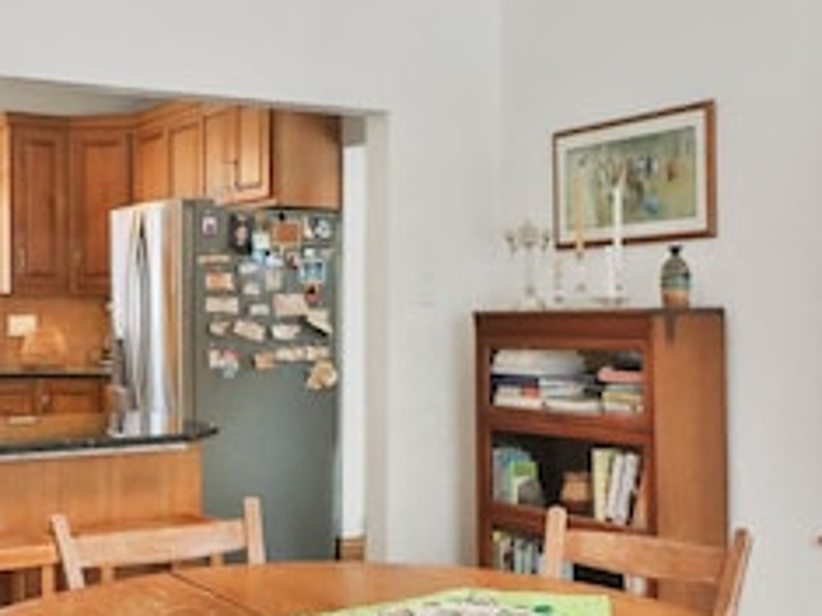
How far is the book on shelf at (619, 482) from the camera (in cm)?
384.4
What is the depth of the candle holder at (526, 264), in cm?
462.7
